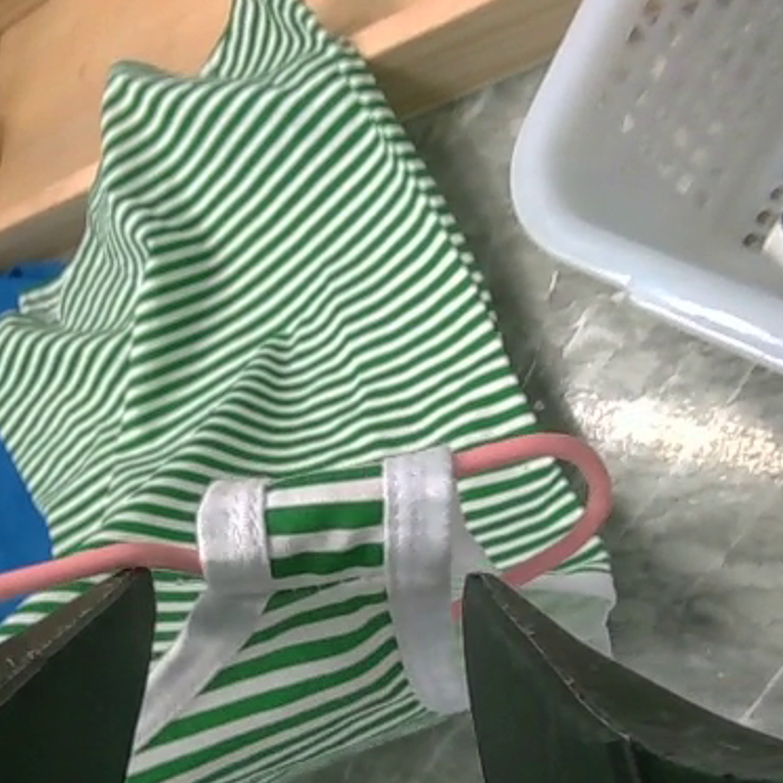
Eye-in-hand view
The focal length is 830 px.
Prompt: Which side of centre, right or left, is the only one the part of the white basket at x=664, y=137 is present in?
Response: right

Prompt: When the white basket at x=664, y=137 is dragged toward the photo's centre, which side of it leads, right or left?
Response: left

